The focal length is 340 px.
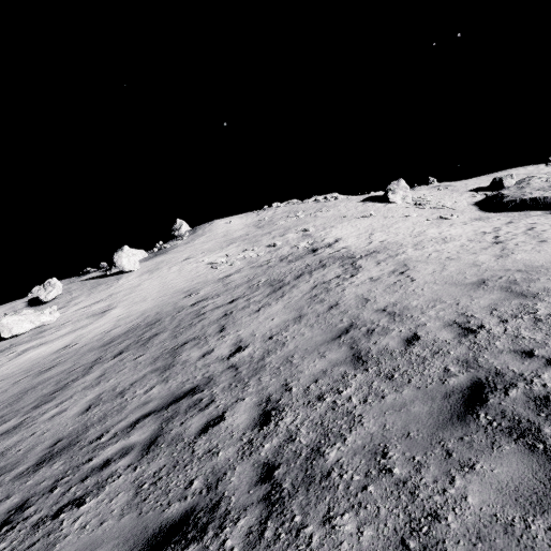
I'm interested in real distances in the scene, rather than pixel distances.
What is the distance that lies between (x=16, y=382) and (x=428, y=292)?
15.7 meters

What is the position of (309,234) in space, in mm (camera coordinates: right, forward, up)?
(3416, 34512, 4169)

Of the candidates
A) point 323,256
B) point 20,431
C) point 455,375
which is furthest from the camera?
point 323,256

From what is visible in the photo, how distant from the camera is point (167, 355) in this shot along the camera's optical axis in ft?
36.3

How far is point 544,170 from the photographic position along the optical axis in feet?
192

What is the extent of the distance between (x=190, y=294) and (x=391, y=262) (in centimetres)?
1180

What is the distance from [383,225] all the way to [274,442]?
101 feet

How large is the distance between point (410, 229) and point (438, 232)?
15.3 ft

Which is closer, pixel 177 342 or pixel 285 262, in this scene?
pixel 177 342

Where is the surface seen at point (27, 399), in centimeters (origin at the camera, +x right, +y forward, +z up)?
(-808, 1136, -403)

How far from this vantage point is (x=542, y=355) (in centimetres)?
492

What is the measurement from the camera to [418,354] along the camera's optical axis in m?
6.19

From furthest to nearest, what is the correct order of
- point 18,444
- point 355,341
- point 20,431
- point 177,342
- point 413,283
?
point 177,342
point 413,283
point 20,431
point 18,444
point 355,341

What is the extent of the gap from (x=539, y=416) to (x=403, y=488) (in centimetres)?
175

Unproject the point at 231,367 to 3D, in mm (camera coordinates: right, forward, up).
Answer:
(-1107, 8614, -2284)

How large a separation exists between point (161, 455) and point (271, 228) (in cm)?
3824

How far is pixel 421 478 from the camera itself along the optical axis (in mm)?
3411

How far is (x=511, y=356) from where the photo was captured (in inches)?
203

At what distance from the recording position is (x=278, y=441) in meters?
4.97

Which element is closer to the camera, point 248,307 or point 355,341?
point 355,341

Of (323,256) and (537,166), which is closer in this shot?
(323,256)

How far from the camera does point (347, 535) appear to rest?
3061 mm

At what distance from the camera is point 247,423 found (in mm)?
5690
